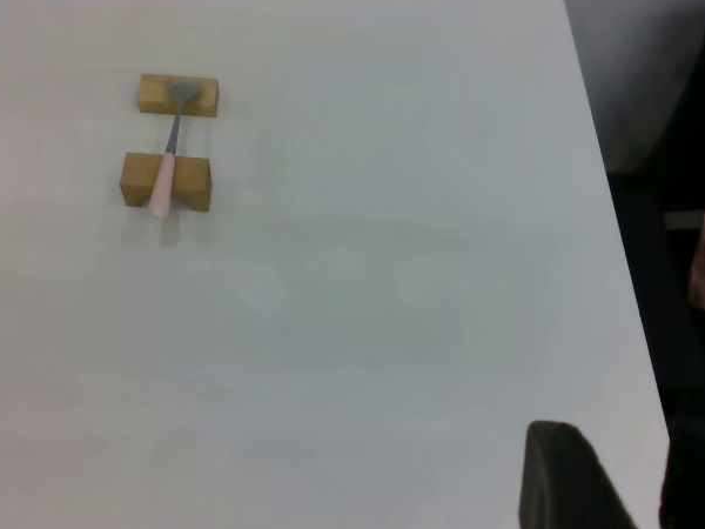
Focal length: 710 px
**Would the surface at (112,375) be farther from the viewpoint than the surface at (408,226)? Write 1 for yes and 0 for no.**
0

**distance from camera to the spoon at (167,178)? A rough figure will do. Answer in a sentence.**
The spoon at (167,178) is at a depth of 527 mm.

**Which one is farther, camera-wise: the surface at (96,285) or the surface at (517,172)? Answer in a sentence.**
When the surface at (96,285) and the surface at (517,172) are compared by camera distance, the farther is the surface at (517,172).

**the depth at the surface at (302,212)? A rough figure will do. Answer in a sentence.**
Looking through the camera, the surface at (302,212) is about 567 mm away.

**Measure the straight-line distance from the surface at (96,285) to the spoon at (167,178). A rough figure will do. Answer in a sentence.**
The actual distance between the surface at (96,285) and the spoon at (167,178) is close to 93 mm.

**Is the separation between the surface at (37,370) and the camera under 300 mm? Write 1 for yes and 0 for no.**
0

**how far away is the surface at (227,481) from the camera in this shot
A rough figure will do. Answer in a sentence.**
The distance between the lens and the surface at (227,481) is 456 mm.

